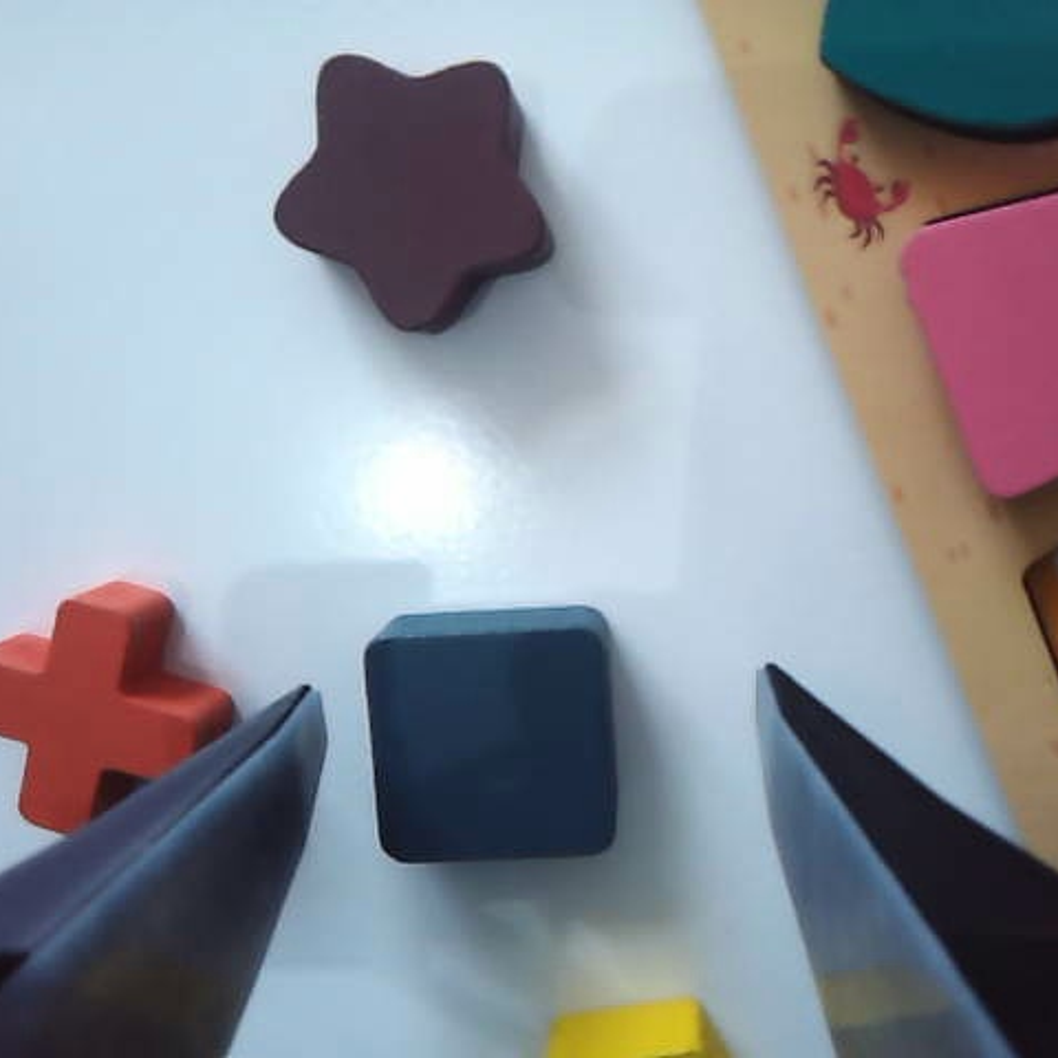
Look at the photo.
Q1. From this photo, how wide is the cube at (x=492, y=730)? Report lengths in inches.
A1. Something like 1.3in.

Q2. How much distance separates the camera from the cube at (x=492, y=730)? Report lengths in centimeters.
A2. Maybe 13.4cm.

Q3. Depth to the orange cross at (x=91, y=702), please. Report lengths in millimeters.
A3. The camera is 136mm from the orange cross at (x=91, y=702).

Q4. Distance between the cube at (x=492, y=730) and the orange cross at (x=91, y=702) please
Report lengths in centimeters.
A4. I get 5.4cm.

